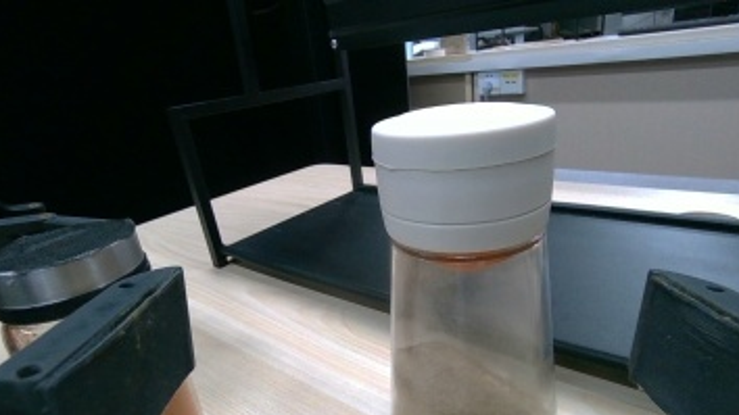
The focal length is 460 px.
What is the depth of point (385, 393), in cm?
22.5
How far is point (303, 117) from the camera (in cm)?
167.8
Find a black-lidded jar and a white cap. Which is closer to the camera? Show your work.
Black-lidded jar: at (53, 263), depth ≈ 16.3 cm
White cap: at (464, 180), depth ≈ 12.8 cm
Depths: 12.8 < 16.3
Closer: white cap
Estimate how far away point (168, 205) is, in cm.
141.2
